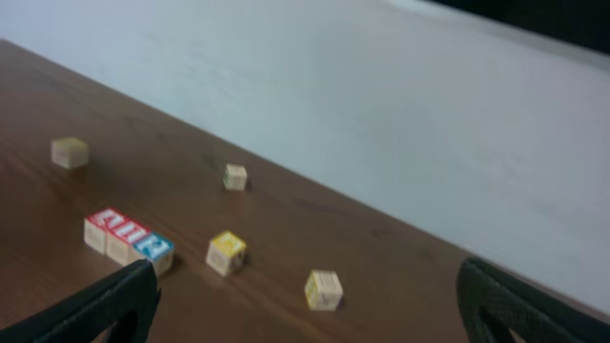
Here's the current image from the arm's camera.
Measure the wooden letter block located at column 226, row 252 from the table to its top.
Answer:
Its top is 3.1 cm up.
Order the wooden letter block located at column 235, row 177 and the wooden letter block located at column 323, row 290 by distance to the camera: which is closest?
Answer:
The closer one is the wooden letter block located at column 323, row 290.
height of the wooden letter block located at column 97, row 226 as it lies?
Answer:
Its top is 3.2 cm up.
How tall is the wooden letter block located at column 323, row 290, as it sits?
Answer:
Its top is 3.1 cm up.
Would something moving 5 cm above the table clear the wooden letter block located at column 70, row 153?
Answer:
Yes.
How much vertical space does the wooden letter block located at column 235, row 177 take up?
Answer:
It stands 3.2 cm high.
